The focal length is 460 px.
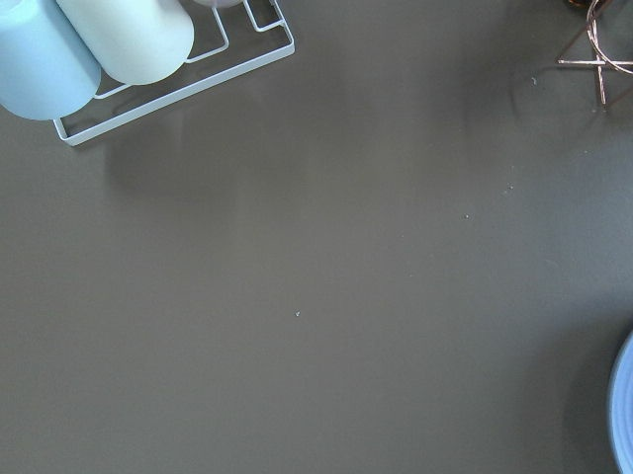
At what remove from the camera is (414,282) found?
39.3 cm

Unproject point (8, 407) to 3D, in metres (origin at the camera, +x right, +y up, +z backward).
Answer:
(-0.253, -0.138, -0.375)

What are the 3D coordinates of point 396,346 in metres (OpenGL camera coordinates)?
(0.066, -0.089, -0.384)

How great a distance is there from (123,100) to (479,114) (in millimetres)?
323

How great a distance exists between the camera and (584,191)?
1.332ft

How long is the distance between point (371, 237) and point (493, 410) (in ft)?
0.57

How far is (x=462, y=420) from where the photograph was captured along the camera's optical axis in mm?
374

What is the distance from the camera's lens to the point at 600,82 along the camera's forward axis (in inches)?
16.55

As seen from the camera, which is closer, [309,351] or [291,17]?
[309,351]

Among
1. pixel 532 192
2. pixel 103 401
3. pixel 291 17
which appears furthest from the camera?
pixel 291 17

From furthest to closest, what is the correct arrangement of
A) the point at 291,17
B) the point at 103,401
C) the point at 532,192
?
the point at 291,17, the point at 532,192, the point at 103,401

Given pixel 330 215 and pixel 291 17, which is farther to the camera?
pixel 291 17

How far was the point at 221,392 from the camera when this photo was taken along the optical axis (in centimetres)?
37.8

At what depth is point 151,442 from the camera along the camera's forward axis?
371mm

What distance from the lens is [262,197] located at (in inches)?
15.92

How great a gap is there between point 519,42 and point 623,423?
1.121 ft

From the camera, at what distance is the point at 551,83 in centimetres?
42.2

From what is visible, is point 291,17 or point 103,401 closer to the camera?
point 103,401

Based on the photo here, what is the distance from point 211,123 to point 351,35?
15.5cm

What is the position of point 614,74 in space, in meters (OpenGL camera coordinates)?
(0.275, 0.153, -0.423)

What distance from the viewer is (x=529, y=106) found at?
0.42 metres

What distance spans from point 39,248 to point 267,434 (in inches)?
9.90

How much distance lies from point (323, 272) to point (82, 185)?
8.90 inches
